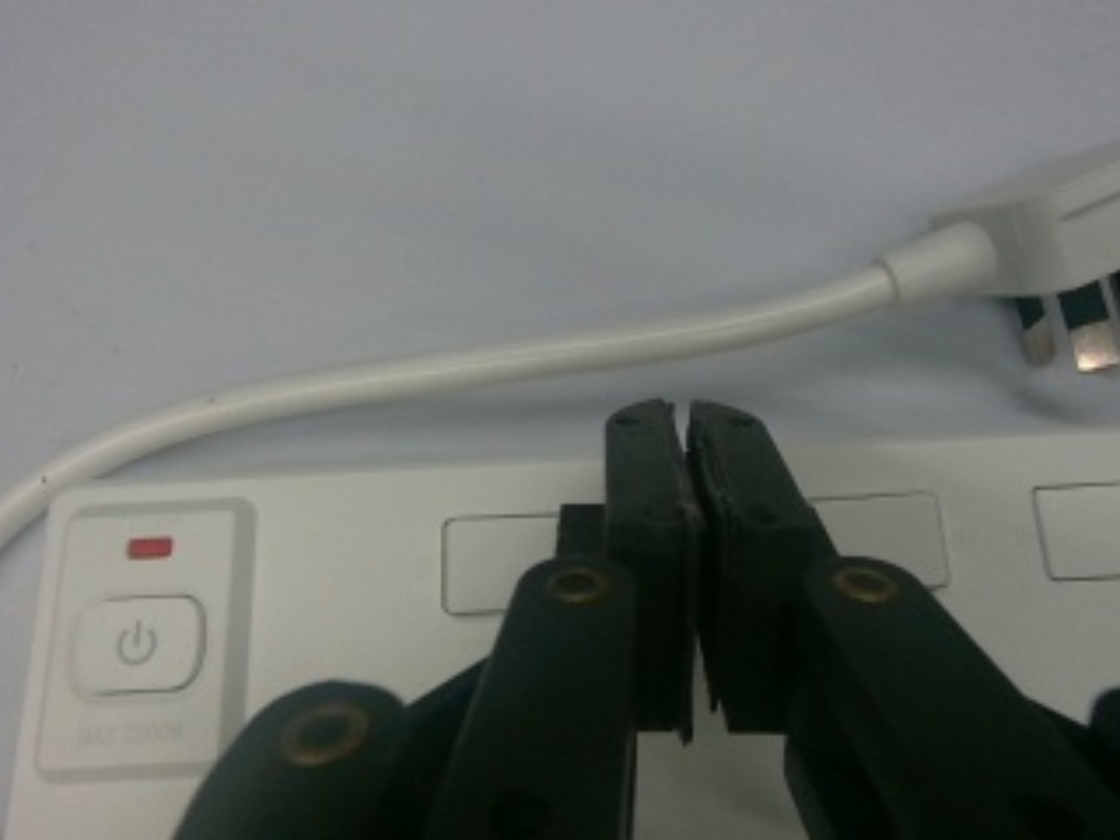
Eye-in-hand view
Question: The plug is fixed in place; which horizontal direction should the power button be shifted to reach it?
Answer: right

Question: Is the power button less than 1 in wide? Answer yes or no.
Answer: yes

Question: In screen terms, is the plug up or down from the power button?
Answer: up

